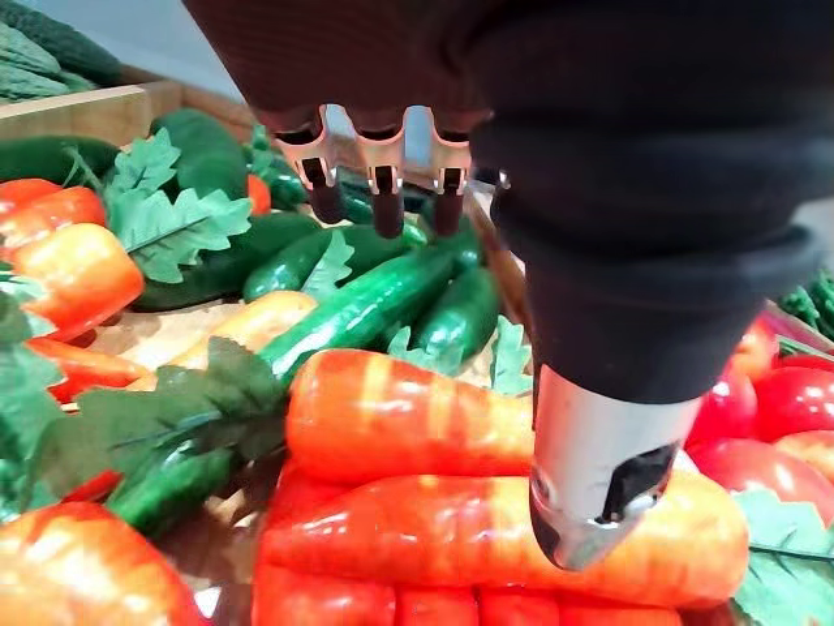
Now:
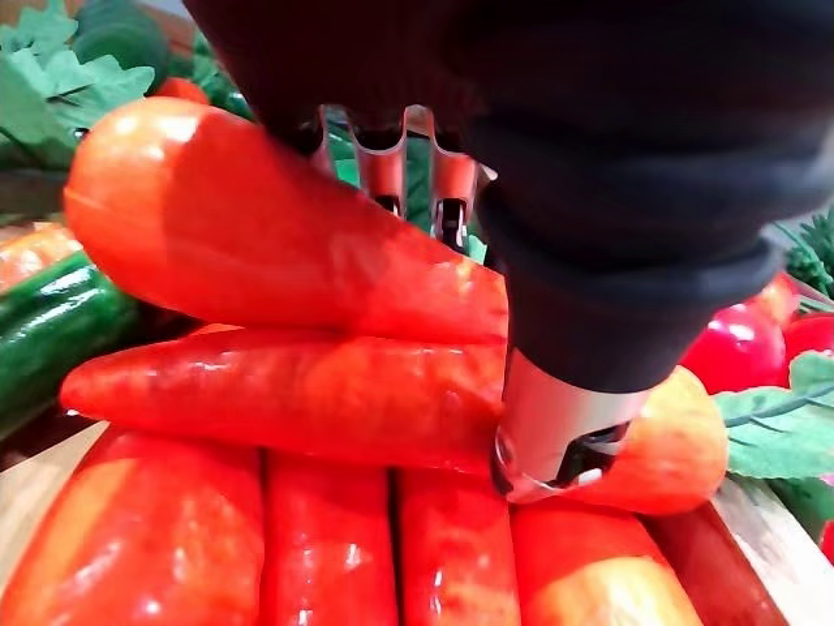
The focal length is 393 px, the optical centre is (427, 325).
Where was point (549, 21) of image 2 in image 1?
on the gripper
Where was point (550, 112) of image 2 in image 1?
on the gripper
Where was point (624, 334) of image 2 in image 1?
on the gripper
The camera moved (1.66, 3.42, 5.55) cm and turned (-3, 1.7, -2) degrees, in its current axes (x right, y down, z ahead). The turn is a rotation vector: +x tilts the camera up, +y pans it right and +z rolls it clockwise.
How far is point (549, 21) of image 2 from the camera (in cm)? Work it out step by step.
Match in image 1: it moves with the camera, so can't triangulate
Depth ≈ 4.2 cm
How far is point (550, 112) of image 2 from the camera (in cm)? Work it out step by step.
Match in image 1: it moves with the camera, so can't triangulate
Depth ≈ 4.8 cm
